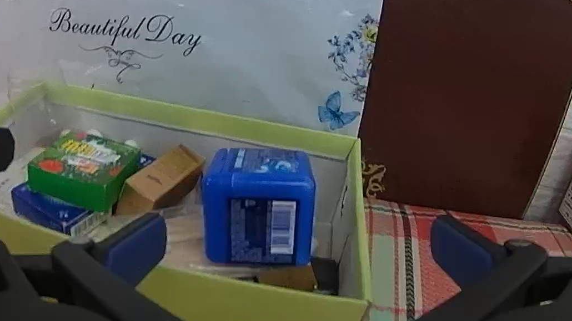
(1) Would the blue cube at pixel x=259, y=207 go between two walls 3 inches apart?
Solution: yes
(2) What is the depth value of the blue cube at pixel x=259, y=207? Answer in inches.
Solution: 8.0 inches
